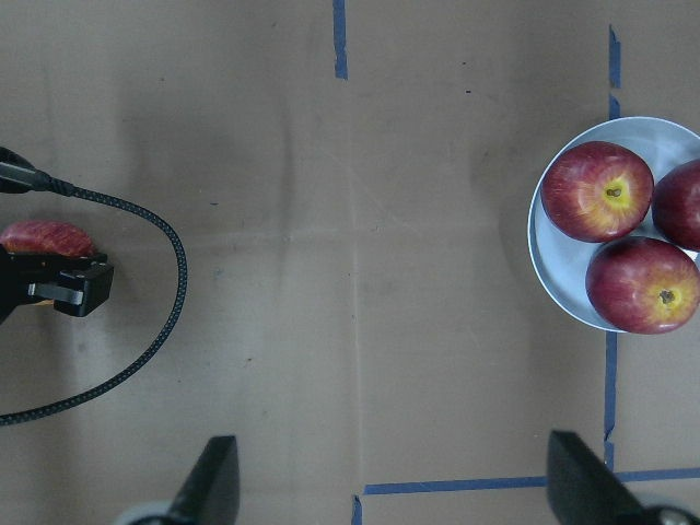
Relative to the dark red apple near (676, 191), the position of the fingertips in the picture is lower.
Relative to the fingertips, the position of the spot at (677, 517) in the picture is lower.
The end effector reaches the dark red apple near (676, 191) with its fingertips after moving 242 mm to the right, 91 mm up and 244 mm forward.
